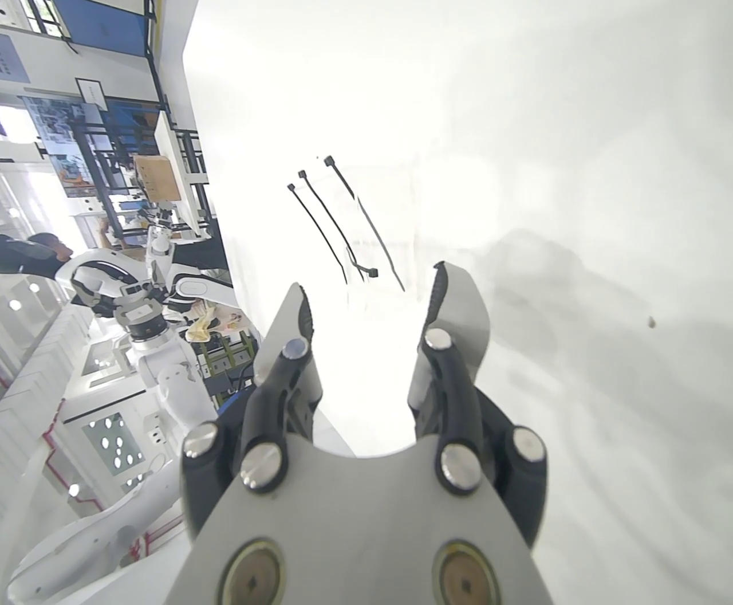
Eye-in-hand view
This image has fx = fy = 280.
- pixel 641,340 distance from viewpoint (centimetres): 10
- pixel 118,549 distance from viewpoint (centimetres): 49
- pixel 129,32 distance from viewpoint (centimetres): 316
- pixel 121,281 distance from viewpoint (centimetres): 144
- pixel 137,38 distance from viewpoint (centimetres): 326
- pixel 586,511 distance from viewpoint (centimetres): 12
